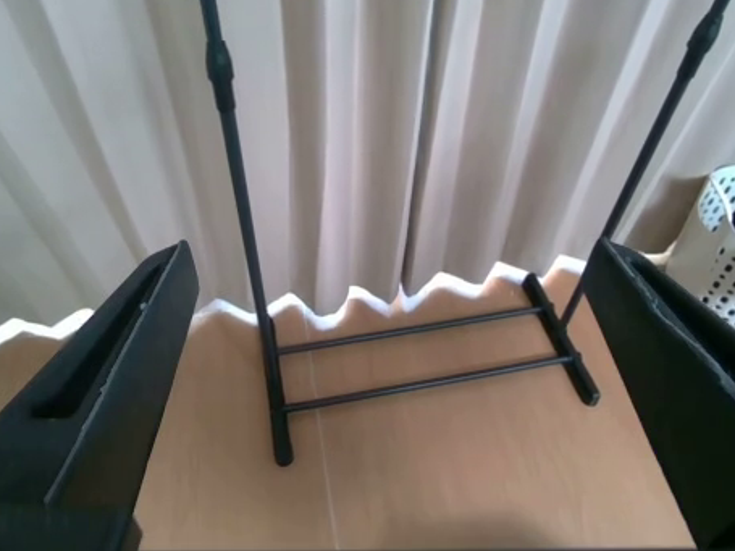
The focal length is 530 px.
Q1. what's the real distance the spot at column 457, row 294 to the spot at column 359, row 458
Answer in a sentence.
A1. Going straight from the spot at column 457, row 294 to the spot at column 359, row 458 covers 55.6 centimetres.

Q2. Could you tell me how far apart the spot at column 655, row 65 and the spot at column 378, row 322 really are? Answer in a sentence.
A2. The 3D distance between the spot at column 655, row 65 and the spot at column 378, row 322 comes to 87.3 centimetres.

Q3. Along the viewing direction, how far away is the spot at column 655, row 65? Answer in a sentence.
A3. The distance between the lens and the spot at column 655, row 65 is 113.3 centimetres.

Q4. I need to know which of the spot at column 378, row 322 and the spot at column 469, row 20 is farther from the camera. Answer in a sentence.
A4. Comparing how far the spot at column 378, row 322 and the spot at column 469, row 20 are from the camera, the farther is the spot at column 378, row 322.

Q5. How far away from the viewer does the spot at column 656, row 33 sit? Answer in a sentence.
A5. The spot at column 656, row 33 appears at a camera distance of 108.7 centimetres.

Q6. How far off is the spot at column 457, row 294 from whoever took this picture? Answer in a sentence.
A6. The spot at column 457, row 294 lies at roughly 152.0 centimetres from the camera.

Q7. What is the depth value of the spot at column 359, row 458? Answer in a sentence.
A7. Along the camera's viewing axis, the spot at column 359, row 458 is 119.6 centimetres out.

